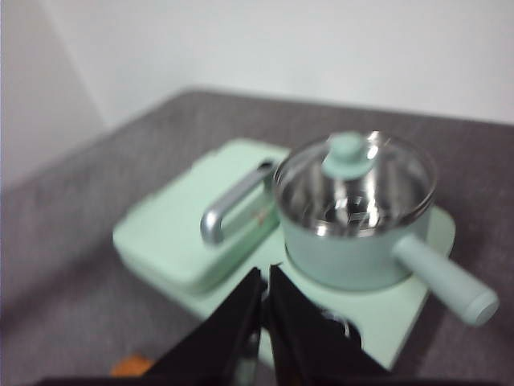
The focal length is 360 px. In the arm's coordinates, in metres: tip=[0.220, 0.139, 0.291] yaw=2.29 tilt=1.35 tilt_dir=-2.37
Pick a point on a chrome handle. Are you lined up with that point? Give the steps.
Chrome handle: at (214, 213)
Where the gripper would land if it went straight down: below the image
Error right in the image ≈ -0.082 m
Error up in the image ≈ 0.227 m
Image right, in the arm's axes = (cos(yaw), sin(yaw)) = (cos(2.29), sin(2.29)) = (-0.659, 0.752)
Image up, in the arm's axes = (-sin(yaw), cos(yaw)) = (-0.752, -0.659)
Move = error right × image right + error up × image up = -0.082 × (-0.659, 0.752) + 0.227 × (-0.752, -0.659) = (-0.117, -0.211) m
Target = tip + move = (0.220, 0.139) + (-0.117, -0.211) = (0.103, -0.072) m
Distance to move = √((-0.117)² + (-0.211)²) = 0.241 m
Lined up (within 0.02 m)? 0.241 ≥ 0.02, so no
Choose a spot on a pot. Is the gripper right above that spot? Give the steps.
Pot: at (352, 193)
Where the gripper would land if it went straight down: below the image
Error right in the image ≈ 0.071 m
Error up in the image ≈ 0.257 m
Image right, in the arm's axes = (cos(yaw), sin(yaw)) = (cos(2.29), sin(2.29)) = (-0.659, 0.752)
Image up, in the arm's axes = (-sin(yaw), cos(yaw)) = (-0.752, -0.659)
Move = error right × image right + error up × image up = 0.071 × (-0.659, 0.752) + 0.257 × (-0.752, -0.659) = (-0.240, -0.116) m
Target = tip + move = (0.220, 0.139) + (-0.240, -0.116) = (-0.020, 0.023) m
Distance to move = √((-0.240)² + (-0.116)²) = 0.267 m
Lined up (within 0.02 m)? 0.267 ≥ 0.02, so no
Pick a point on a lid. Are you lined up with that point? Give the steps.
Lid: at (322, 184)
Where the gripper would land if it went straight down: below the image
Error right in the image ≈ 0.040 m
Error up in the image ≈ 0.267 m
Image right, in the arm's axes = (cos(yaw), sin(yaw)) = (cos(2.29), sin(2.29)) = (-0.659, 0.752)
Image up, in the arm's axes = (-sin(yaw), cos(yaw)) = (-0.752, -0.659)
Move = error right × image right + error up × image up = 0.040 × (-0.659, 0.752) + 0.267 × (-0.752, -0.659) = (-0.227, -0.146) m
Target = tip + move = (0.220, 0.139) + (-0.227, -0.146) = (-0.007, -0.007) m
Distance to move = √((-0.227)² + (-0.146)²) = 0.270 m
Lined up (within 0.02 m)? 0.270 ≥ 0.02, so no
